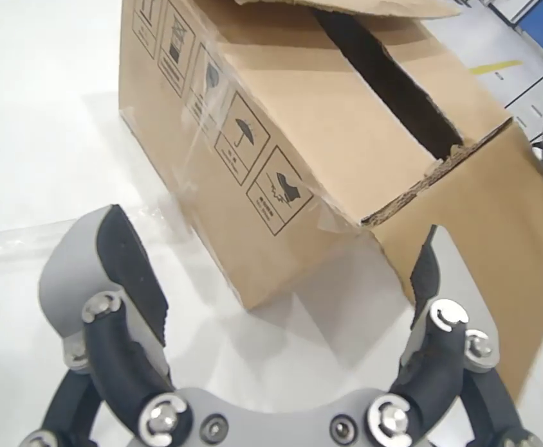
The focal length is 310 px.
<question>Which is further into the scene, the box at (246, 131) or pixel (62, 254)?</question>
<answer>The box at (246, 131).</answer>
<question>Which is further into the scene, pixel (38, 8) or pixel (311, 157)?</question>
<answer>Pixel (38, 8).</answer>
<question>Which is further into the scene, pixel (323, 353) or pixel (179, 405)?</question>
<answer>Pixel (323, 353).</answer>
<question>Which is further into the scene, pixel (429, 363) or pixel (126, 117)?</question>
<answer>Pixel (126, 117).</answer>
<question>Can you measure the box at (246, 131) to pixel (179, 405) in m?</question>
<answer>0.138 meters.</answer>
